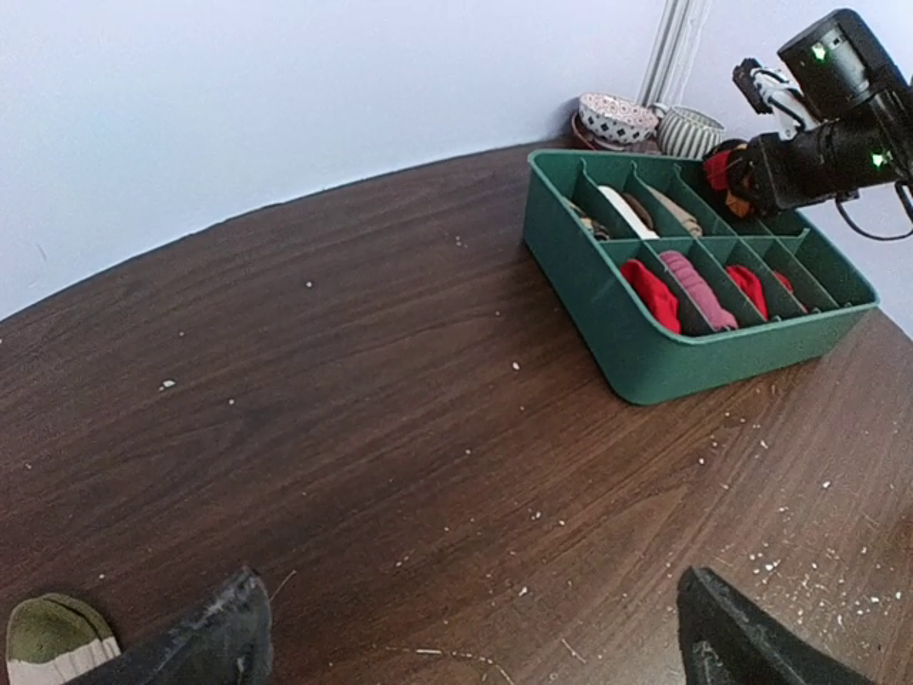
Straight-line range from the fingertips to the green plastic divided tray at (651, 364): 23 cm.
